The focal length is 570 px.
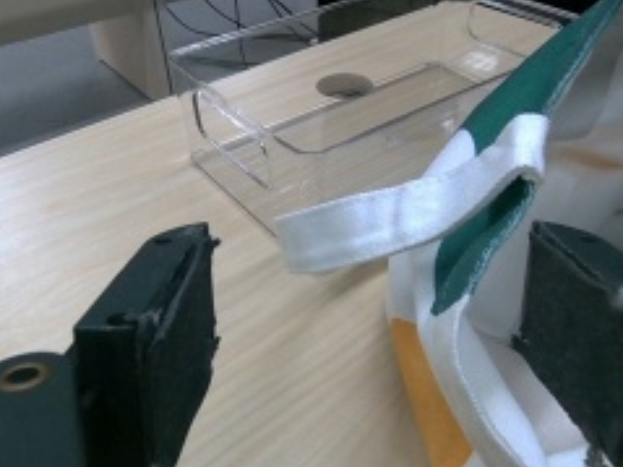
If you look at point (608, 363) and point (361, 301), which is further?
point (361, 301)

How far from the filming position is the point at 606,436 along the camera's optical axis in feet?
0.26

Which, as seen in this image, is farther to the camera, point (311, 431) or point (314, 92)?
point (314, 92)

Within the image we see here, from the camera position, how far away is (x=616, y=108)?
0.968 ft

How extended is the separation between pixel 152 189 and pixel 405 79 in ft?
0.80

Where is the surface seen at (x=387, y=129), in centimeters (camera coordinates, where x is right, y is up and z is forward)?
(3.8, 5.2, 28.0)

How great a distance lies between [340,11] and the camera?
0.42 metres

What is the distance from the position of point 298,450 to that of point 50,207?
23.2cm

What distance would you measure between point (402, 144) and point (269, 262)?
0.10 meters

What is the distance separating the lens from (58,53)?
213.9cm

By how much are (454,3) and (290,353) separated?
335 millimetres

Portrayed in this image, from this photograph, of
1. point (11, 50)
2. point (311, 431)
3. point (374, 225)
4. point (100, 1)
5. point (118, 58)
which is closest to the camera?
point (374, 225)

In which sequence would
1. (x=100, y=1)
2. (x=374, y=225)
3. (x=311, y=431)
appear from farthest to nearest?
(x=100, y=1), (x=311, y=431), (x=374, y=225)

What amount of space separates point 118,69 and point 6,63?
0.47 meters

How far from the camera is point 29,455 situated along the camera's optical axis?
54 mm

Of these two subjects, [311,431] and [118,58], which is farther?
[118,58]

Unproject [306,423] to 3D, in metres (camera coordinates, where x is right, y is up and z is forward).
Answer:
(-0.002, -0.083, 0.248)

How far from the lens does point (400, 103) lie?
0.47 meters

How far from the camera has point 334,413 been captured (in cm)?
25.2

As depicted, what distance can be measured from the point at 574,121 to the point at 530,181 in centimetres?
16.8

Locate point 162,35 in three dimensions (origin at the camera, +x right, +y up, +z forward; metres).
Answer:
(-0.430, 0.576, 1.640)

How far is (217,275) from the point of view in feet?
1.04

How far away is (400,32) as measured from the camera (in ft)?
1.54
